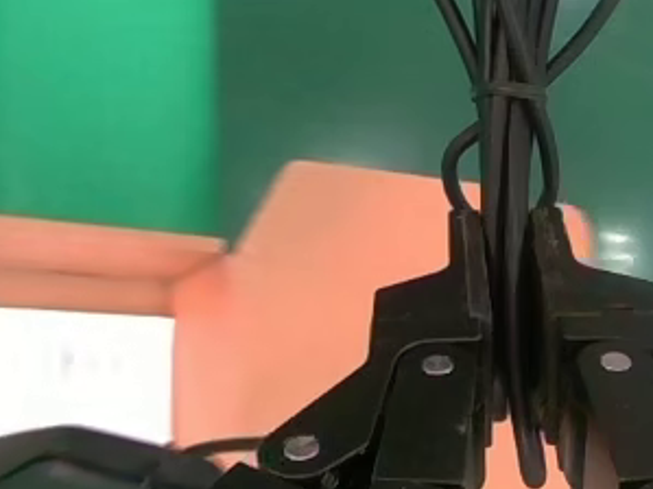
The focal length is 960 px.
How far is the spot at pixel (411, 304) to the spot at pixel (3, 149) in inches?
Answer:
Approximately 14.1 inches.
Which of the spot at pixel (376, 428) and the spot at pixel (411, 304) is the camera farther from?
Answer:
The spot at pixel (411, 304).
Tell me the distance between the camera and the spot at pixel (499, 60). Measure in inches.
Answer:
Approximately 5.6 inches.
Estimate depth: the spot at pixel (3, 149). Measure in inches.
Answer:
Approximately 17.6 inches.
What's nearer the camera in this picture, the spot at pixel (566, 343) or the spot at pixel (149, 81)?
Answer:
The spot at pixel (566, 343).
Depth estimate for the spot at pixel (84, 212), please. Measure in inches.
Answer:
Approximately 18.2 inches.
